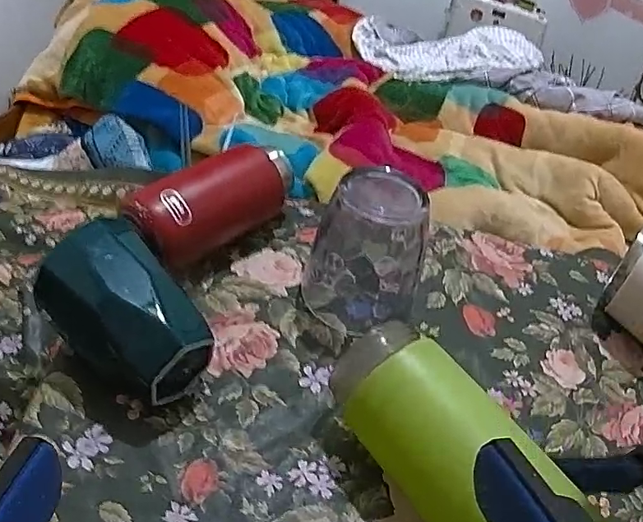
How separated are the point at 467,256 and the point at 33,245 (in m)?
0.388

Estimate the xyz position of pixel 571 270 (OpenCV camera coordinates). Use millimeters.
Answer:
(218, 5, 403)

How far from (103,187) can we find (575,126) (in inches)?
28.33

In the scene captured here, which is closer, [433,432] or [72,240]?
[433,432]

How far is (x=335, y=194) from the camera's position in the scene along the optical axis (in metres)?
0.286

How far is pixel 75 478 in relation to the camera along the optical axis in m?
0.215

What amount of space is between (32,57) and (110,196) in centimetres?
151.7

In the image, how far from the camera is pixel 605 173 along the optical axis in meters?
0.683

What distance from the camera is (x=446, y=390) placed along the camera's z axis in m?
0.219

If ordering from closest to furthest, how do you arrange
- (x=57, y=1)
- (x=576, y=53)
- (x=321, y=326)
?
(x=321, y=326)
(x=57, y=1)
(x=576, y=53)

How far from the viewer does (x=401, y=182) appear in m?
0.300

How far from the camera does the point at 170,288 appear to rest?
24.9 cm

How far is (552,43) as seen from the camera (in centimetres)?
196.3

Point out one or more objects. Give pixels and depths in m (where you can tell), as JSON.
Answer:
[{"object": "dark teal faceted cup", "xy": [122, 313], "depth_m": 0.228}, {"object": "clear glass", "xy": [367, 257]}, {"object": "red flask", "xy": [207, 210], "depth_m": 0.316}, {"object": "patchwork quilt", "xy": [307, 93], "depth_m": 0.811}]

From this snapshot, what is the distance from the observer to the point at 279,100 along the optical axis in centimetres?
80.4

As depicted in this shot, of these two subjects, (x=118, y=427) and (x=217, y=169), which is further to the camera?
(x=217, y=169)

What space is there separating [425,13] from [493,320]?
2.026m

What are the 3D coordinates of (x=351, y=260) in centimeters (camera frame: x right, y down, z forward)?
(1.7, -0.1, 28.6)
